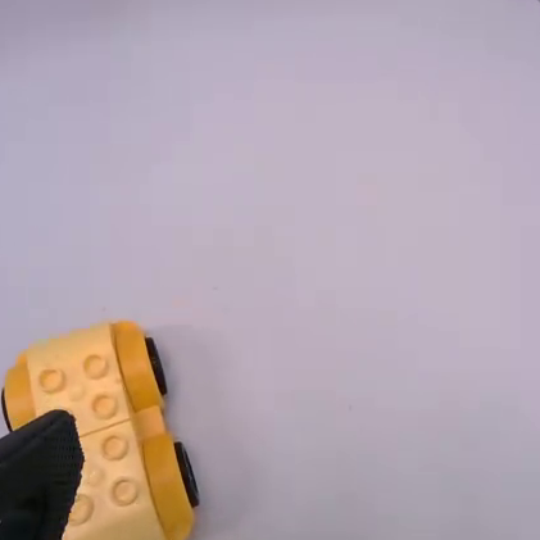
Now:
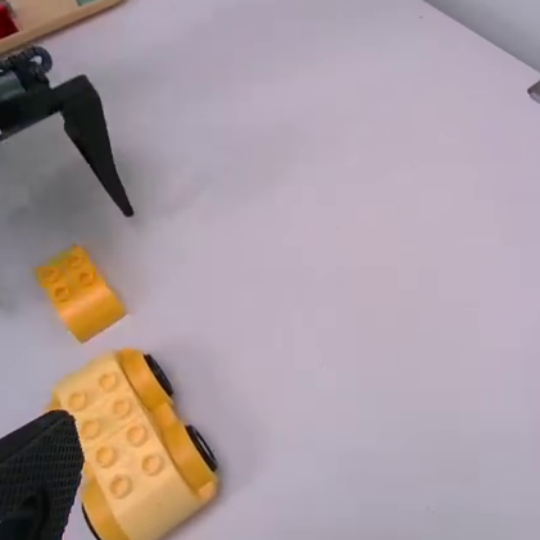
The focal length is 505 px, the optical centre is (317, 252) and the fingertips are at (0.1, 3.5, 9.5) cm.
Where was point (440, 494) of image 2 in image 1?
out of view
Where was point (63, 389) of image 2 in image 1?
[37, 357]
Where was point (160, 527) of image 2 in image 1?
out of view
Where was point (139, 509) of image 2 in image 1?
out of view
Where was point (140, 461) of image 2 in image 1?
[110, 483]
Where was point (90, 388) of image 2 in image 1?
[71, 366]
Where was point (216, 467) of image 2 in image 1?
[197, 502]
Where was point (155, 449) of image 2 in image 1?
[133, 472]
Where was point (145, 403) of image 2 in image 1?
[133, 401]
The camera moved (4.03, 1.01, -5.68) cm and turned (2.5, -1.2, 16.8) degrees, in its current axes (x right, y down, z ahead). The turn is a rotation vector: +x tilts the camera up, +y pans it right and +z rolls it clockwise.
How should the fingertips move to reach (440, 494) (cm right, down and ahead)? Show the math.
Match in image 1: out of view, so can't triangulate
Depth by eye ~ 25.9 cm
Right of the camera = (x - centre x) * depth / focal length = (440 - 317) * 25.9 / 505 = 6.3 cm
Down from the camera = (y - centre y) * depth / focal length = (494 - 252) * 25.9 / 505 = 12.4 cm
Offset = (right, down, depth) - fingertips = (6.3, 12.4, 25.9) - (0.1, 3.5, 9.5) = (6.2, 8.9, 16.4) cm
Would closing now pinch that exact spot? no
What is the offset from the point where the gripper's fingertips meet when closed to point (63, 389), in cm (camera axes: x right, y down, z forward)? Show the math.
Match in image 1: (37, 357)
Lens distortion: small
With the camera's turn undone = (37, 357) rotated by (-2.5, 1.2, -16.8) degrees = (92, 454)
Disparity in y = 454 - 389 = 65 px
Pixels from centre = 454 - 252 = 202 px
Depth = (focal length * move down - pixels from centre * move ahead) / disparity = (505 * 1.01 - 202 * (-5.68)) / 65 = (510.05 - (-1147.36)) / 65 = 1657.41 / 65 = 25.5 cm
Right of the camera = (x - centre x) * depth / focal length = (63 - 317) * 25.5 / 505 = -12.8 cm
Down from the camera = (y - centre y) * depth / focal length = (389 - 252) * 25.5 / 505 = 6.9 cm
Offset = (right, down, depth) - fingertips = (-12.8, 6.9, 25.5) - (0.1, 3.5, 9.5) = (-12.9, 3.4, 16.0) cm
Would closing now pinch that exact spot? no
